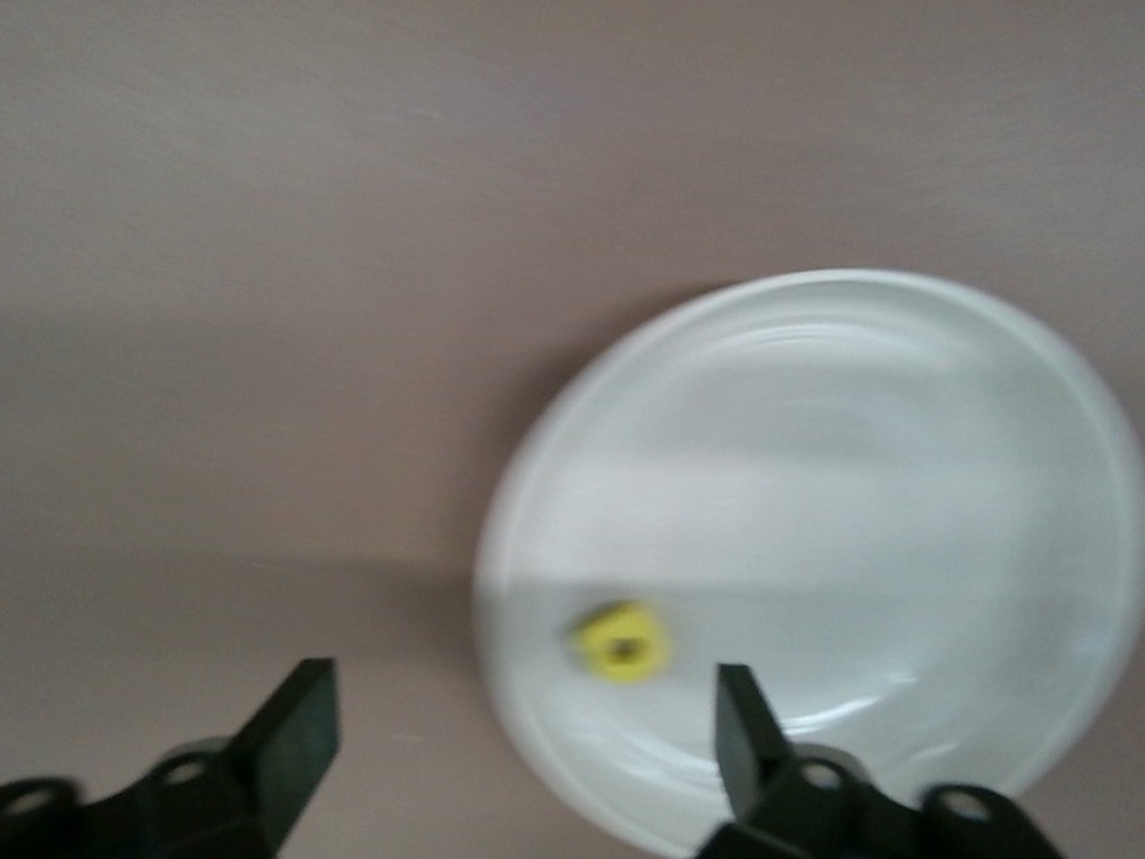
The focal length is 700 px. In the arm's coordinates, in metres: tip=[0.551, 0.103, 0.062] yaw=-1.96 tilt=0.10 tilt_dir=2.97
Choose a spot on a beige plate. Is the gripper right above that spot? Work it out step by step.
Beige plate: at (931, 466)
Where the gripper would land: (536, 586)
Gap right in the picture: about 0.125 m
Gap up in the picture: about 0.036 m
Picture right, in the arm's axes = (cos(yaw), sin(yaw)) = (cos(-1.96), sin(-1.96)) = (-0.379, -0.925)
Picture up, in the arm's axes = (-sin(yaw), cos(yaw)) = (0.925, -0.379)
Move = gap right * picture right + gap up * picture up = 0.125 * (-0.379, -0.925) + 0.036 * (0.925, -0.379) = (-0.014, -0.129) m
New position = tip + move = (0.551, 0.103) + (-0.014, -0.129) = (0.537, -0.026) m
Distance to move = sqrt((-0.014)^2 + (-0.129)^2) = 0.130 m
Lined up (within 0.02 m)? 0.130 >= 0.02, so no
